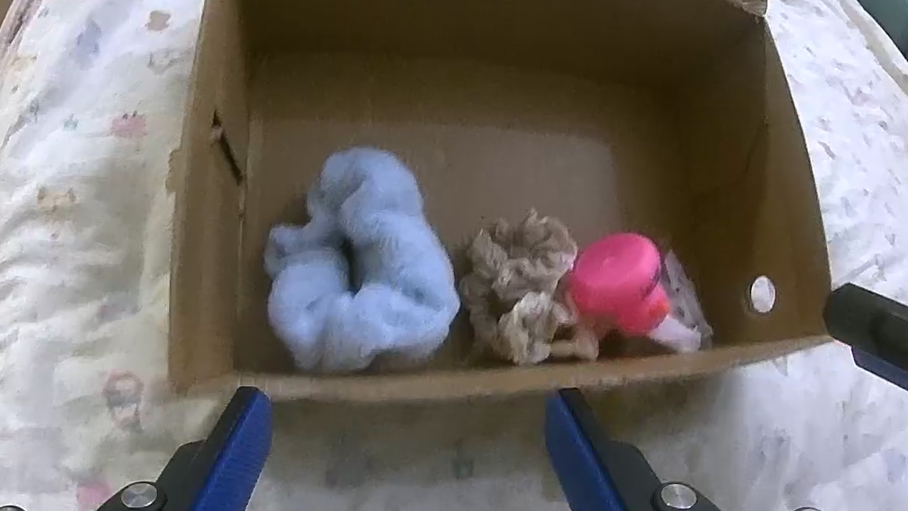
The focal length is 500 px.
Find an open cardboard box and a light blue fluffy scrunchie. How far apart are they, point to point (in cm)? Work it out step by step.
Open cardboard box: pixel (799, 162), depth ≈ 20.0 cm
Light blue fluffy scrunchie: pixel (356, 268), depth ≈ 20.6 cm
Gap across the image ≈ 23.1 cm
Depth gap = 20.6 − 20.0 = 0.6 cm
Total distance = √(gap across the image² + depth gap²) = √(23.1² + 0.6²) = 23.1 cm
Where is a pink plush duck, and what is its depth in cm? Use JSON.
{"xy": [619, 277], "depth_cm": 20.8}
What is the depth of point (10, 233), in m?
0.216
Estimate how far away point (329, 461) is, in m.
0.197
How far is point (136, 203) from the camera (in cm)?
25.0
